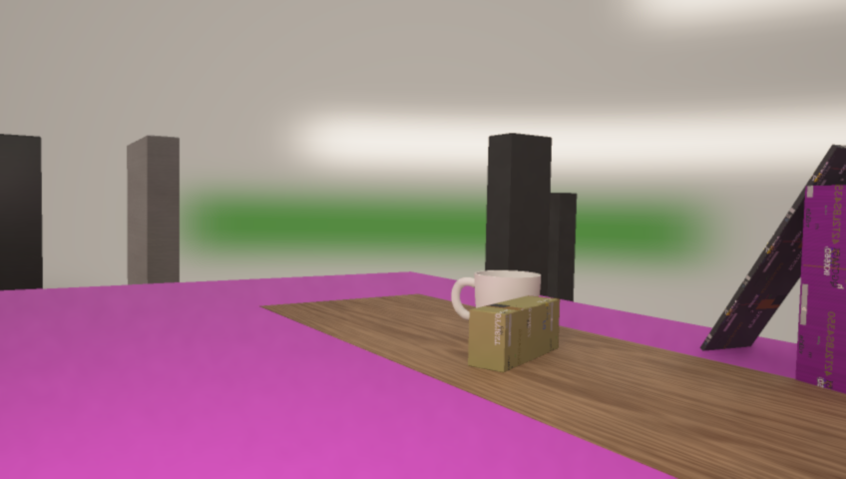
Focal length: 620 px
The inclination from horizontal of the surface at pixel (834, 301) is 90 degrees.
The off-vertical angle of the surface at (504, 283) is 1 degree.
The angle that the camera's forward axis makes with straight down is 87 degrees.
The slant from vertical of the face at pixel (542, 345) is 0 degrees.
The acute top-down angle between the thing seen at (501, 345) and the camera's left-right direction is 55 degrees.
